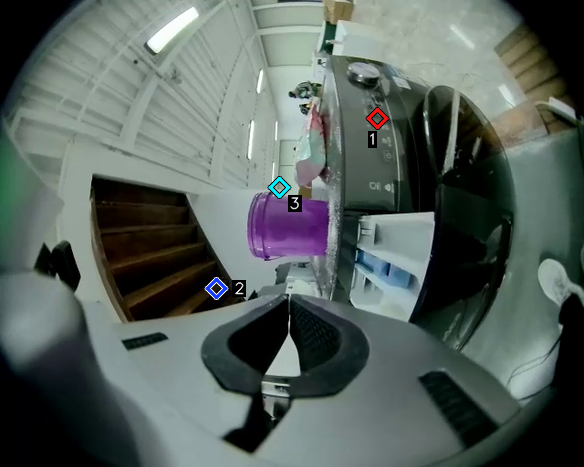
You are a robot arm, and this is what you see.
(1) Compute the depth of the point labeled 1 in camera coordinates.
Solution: 18.4 cm.
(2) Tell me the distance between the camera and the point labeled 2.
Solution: 135.8 cm.
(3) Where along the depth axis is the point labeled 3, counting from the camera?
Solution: 573.7 cm.
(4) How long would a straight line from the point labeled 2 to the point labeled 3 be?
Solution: 502.0 cm.
